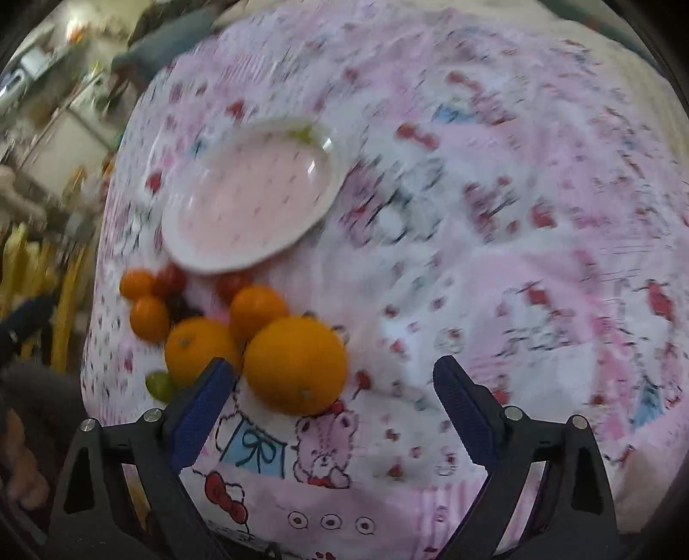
From the viewpoint of this photo, the orange at pixel column 295, row 362 is 13.7 cm away.
The breadth of the orange at pixel column 295, row 362 is about 5.9 cm.
From the lens, the plate is about 25.2 cm away.
The distance of the plate at pixel column 245, row 201 from the orange at pixel column 295, row 362 is about 18.6 cm.
